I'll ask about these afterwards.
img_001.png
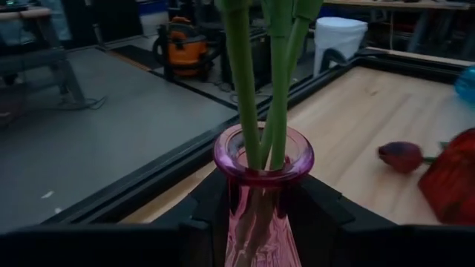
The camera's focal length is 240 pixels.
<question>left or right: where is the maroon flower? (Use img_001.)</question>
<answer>right</answer>
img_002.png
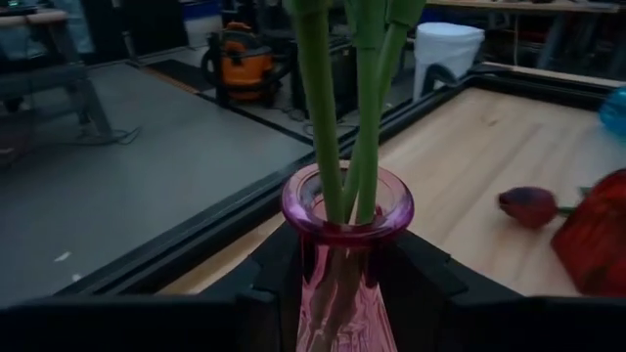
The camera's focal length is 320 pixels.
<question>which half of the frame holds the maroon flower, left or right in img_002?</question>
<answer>right</answer>
